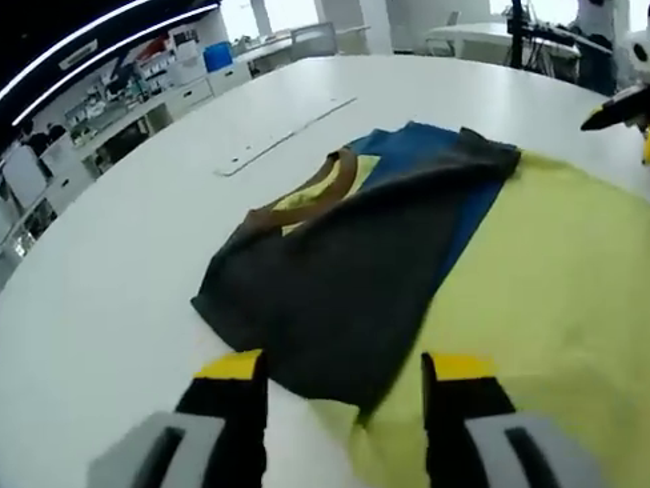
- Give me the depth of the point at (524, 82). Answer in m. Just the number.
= 0.453
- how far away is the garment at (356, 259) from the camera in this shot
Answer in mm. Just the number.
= 205
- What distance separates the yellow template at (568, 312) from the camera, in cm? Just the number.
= 13.2
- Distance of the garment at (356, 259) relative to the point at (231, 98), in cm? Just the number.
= 79.3
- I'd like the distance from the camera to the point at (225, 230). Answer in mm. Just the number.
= 280
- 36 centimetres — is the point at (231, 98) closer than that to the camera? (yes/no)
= No
